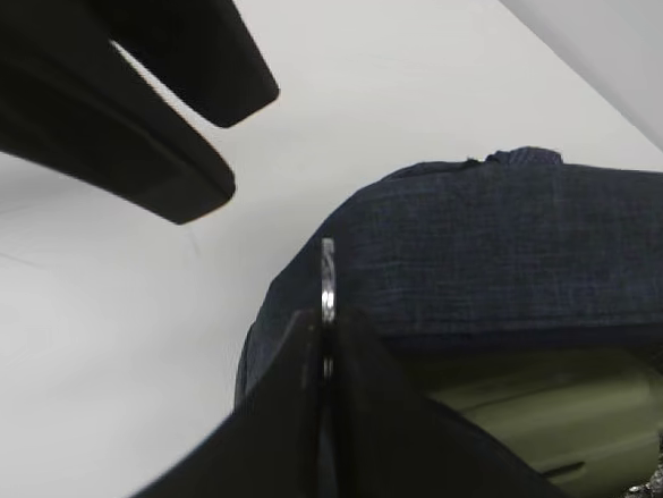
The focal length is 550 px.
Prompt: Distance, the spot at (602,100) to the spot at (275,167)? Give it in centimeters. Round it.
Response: About 35 cm.

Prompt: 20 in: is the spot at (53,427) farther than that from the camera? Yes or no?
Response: No.

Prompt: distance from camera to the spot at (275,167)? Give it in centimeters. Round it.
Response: About 43 cm.

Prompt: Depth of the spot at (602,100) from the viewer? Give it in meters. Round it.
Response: About 0.56 m.

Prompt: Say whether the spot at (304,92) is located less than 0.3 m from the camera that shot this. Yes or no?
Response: No.

